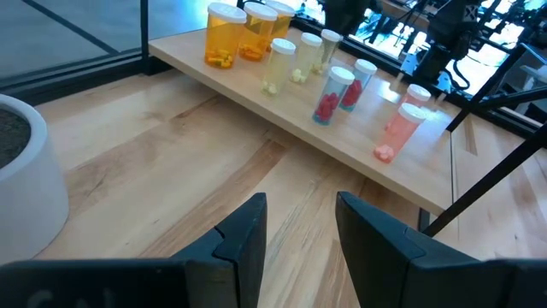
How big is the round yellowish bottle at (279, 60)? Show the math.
Actual span ~ 6.2 cm
Edge pixels: (271, 95), (285, 39)
Span in the image = sqrt((285 - 271)**2 + (95 - 39)**2) = 58 px
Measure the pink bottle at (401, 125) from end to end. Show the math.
Actual span ~ 6.2 cm
Edge pixels: (377, 156), (416, 107)
Span in the image = sqrt((416 - 377)**2 + (156 - 107)**2) = 63 px
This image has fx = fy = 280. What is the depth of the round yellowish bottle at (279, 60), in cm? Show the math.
Distance from the camera = focal length * actual span / span in the image = 280 * 6.2 / 58 = 29.9 cm
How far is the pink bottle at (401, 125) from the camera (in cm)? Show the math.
Distance from the camera = focal length * actual span / span in the image = 280 * 6.2 / 63 = 27.6 cm
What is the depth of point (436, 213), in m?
0.267
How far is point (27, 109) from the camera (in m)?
0.168
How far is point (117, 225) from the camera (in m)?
0.203
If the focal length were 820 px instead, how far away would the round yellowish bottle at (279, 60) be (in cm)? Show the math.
Distance from the camera = focal length * actual span / span in the image = 820 * 6.2 / 58 = 87.7 cm
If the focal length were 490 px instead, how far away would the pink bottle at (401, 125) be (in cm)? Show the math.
Distance from the camera = focal length * actual span / span in the image = 490 * 6.2 / 63 = 48.2 cm
